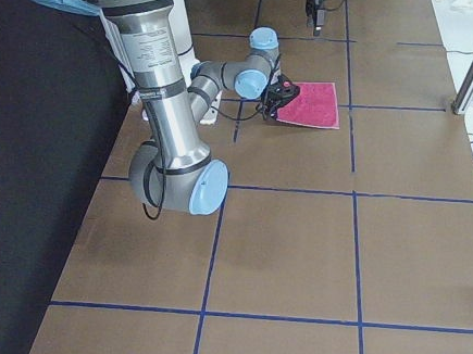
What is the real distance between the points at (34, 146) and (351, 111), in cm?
100.1
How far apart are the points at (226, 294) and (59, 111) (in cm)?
71.5
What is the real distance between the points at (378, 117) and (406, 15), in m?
0.688
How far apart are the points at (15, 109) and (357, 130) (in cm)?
100.0
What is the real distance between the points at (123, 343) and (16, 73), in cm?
69.2
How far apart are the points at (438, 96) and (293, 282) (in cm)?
93.2
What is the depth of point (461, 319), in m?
1.011
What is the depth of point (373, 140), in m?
1.364
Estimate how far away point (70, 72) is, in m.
1.201
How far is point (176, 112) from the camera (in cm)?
73.7
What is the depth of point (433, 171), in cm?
128.6
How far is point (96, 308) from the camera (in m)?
1.028
